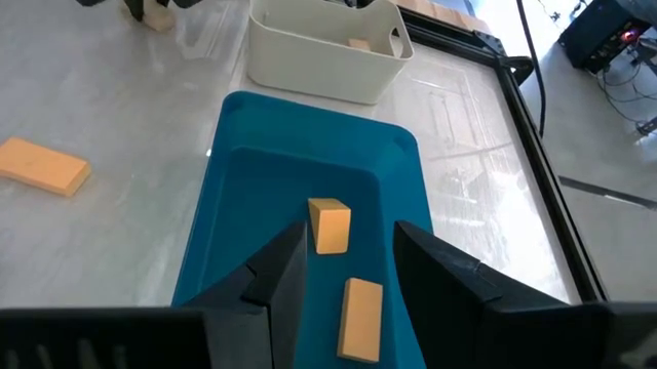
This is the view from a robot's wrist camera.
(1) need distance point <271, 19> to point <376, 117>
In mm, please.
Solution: Roughly 200 mm in a straight line.
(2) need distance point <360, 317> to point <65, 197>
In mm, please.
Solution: Roughly 259 mm in a straight line.
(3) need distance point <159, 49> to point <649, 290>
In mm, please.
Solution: Roughly 2301 mm in a straight line.
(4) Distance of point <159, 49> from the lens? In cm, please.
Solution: Close to 39.2 cm.
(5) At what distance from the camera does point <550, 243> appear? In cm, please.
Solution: Point <550, 243> sits about 39.9 cm away.
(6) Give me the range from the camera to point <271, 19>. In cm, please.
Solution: The depth is 45.8 cm.
